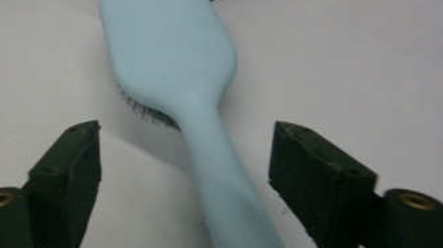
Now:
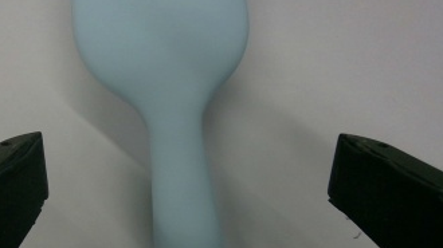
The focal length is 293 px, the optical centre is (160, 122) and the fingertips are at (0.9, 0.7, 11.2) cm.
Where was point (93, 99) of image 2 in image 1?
[123, 123]
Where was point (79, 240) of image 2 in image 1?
[133, 234]
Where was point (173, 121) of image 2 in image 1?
[195, 111]
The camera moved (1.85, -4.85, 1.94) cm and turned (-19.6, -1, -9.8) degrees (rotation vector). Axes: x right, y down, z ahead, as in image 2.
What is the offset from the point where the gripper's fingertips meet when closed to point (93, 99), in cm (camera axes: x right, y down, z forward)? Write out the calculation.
Same point in image 1: (123, 123)
Lens distortion: small
Corrected for the turn = (123, 123) rotated by (19.6, 1, 9.8) degrees = (135, 13)
Disparity in y = 13 − 99 = -86 px
Pixels from centre = 13 − 122 = -109 px
Depth = (focal length × move down − pixels from centre × move ahead) ÷ disparity = (293 × (-4.85) − (-109) × 1.94) ÷ (-86) = (-1421.05 − (-211.46)) ÷ (-86) = -1209.59 ÷ (-86) = 14.1 cm
Right of the camera = (x − centre x) × depth ÷ focal length = (93 − 160) × 14.1 ÷ 293 = -3.2 cm
Down from the camera = (y − centre y) × depth ÷ focal length = (99 − 122) × 14.1 ÷ 293 = -1.1 cm
From the fingertips = (right, down, depth) − fingertips = (-3.2, -1.1, 14.1) − (0.9, 0.7, 11.2) = (-4.1, -1.8, 2.9) cm
Between the fingers? no
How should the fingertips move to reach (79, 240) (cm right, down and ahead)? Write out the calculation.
Same point in image 1: (133, 234)
Lens distortion: small
Corrected for the turn = (133, 234) rotated by (19.6, 1, 9.8) degrees = (131, 124)
Disparity in y = 124 − 240 = -116 px
Pixels from centre = 124 − 122 = 2 px
Depth = (focal length × move down − pixels from centre × move ahead) ÷ disparity = (293 × (-4.85) − 2 × 1.94) ÷ (-116) = (-1421.05 − 3.88) ÷ (-116) = -1424.93 ÷ (-116) = 12.3 cm
Right of the camera = (x − centre x) × depth ÷ focal length = (79 − 160) × 12.3 ÷ 293 = -3.4 cm
Down from the camera = (y − centre y) × depth ÷ focal length = (240 − 122) × 12.3 ÷ 293 = 5.0 cm
From the fingertips = (right, down, depth) − fingertips = (-3.4, 5.0, 12.3) − (0.9, 0.7, 11.2) = (-4.3, 4.3, 1.1) cm
Between the fingers? no
